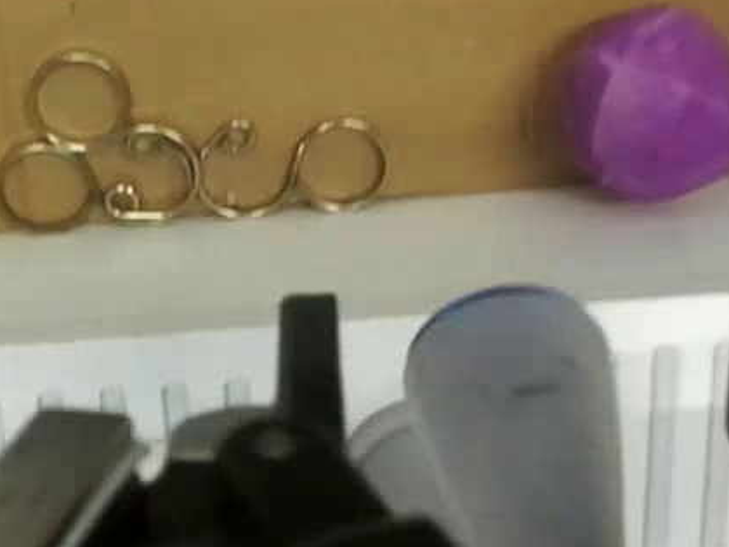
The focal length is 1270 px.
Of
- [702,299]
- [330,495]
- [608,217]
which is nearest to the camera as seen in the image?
[330,495]

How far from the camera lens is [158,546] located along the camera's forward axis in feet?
0.380

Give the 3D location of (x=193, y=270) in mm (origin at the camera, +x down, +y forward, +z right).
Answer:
(-1, 423, -57)

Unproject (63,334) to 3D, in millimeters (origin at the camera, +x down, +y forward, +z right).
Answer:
(18, 378, -90)

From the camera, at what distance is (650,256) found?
0.413m

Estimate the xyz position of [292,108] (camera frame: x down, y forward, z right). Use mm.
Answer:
(-60, 460, -26)

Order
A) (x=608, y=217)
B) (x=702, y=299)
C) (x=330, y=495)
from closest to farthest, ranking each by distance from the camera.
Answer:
(x=330, y=495) < (x=702, y=299) < (x=608, y=217)

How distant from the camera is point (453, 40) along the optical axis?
1.497 ft

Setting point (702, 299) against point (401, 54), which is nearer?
point (702, 299)

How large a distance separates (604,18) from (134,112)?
0.171 m

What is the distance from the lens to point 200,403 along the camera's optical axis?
0.383 meters

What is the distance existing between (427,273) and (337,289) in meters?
0.031

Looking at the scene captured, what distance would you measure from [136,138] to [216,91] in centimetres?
3.3

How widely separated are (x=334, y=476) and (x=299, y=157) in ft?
1.163

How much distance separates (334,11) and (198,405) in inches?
6.01

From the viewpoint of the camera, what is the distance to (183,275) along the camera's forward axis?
1.380ft

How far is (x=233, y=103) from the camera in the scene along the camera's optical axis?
1.497 ft

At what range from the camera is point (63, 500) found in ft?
0.362

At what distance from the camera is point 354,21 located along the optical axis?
45.0 centimetres

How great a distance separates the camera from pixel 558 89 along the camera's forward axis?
460 millimetres

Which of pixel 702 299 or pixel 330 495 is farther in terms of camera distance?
pixel 702 299

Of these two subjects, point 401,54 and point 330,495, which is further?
point 401,54

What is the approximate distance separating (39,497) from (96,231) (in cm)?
35.6
